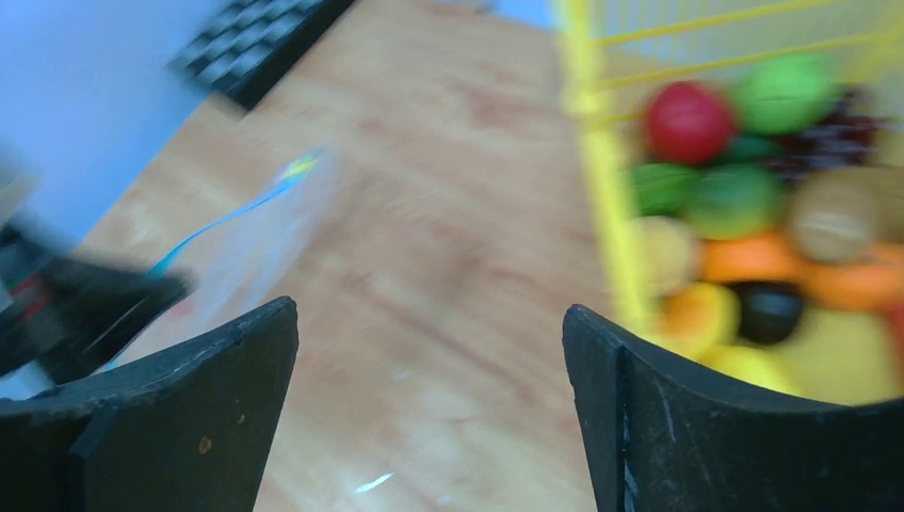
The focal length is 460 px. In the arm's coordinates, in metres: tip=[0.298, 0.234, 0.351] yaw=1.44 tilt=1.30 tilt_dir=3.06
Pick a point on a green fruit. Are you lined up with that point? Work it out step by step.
Green fruit: pixel (736, 202)
Going straight down, the gripper lands at: (508, 408)
Offset right in the image ≈ 0.207 m
Offset up in the image ≈ 0.148 m
Image right, in the arm's axes = (cos(yaw), sin(yaw)) = (cos(1.44), sin(1.44)) = (0.130, 0.991)
Image up, in the arm's axes = (-sin(yaw), cos(yaw)) = (-0.991, 0.130)
Move = offset right * image right + offset up * image up = 0.207 * (0.130, 0.991) + 0.148 * (-0.991, 0.130) = (-0.120, 0.224) m
Target = tip + move = (0.298, 0.234) + (-0.120, 0.224) = (0.178, 0.458) m
Length of the move = sqrt((-0.120)^2 + 0.224^2) = 0.254 m
Lined up (within 0.02 m)? 0.254 >= 0.02, so no
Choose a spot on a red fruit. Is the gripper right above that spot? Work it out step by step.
Red fruit: pixel (692, 130)
Going straight down, the gripper lands at: (508, 408)
Offset right in the image ≈ 0.180 m
Offset up in the image ≈ 0.210 m
Image right, in the arm's axes = (cos(yaw), sin(yaw)) = (cos(1.44), sin(1.44)) = (0.130, 0.991)
Image up, in the arm's axes = (-sin(yaw), cos(yaw)) = (-0.991, 0.130)
Move = offset right * image right + offset up * image up = 0.180 * (0.130, 0.991) + 0.210 * (-0.991, 0.130) = (-0.185, 0.206) m
Target = tip + move = (0.298, 0.234) + (-0.185, 0.206) = (0.113, 0.440) m
Length of the move = sqrt((-0.185)^2 + 0.206^2) = 0.277 m
Lined up (within 0.02 m)? 0.277 >= 0.02, so no
